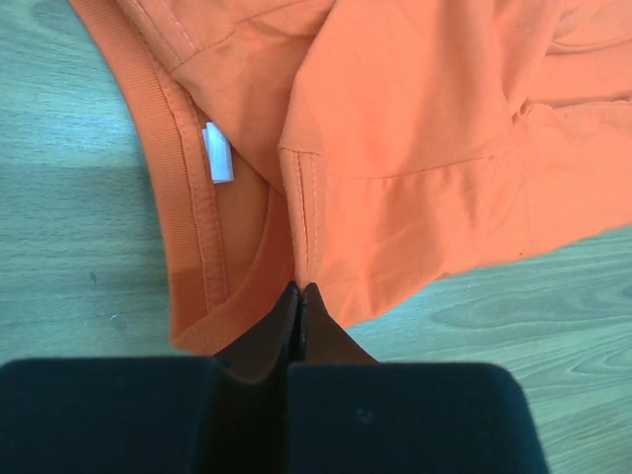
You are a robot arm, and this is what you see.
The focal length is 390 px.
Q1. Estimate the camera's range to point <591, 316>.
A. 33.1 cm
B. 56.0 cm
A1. A

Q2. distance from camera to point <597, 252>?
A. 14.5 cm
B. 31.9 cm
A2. B

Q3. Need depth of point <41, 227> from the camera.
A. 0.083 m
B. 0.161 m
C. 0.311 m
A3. B

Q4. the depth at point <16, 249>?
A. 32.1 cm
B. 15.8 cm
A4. B

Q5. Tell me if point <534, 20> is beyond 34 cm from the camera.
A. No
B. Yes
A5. A

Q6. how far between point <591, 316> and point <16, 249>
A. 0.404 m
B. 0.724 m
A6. A

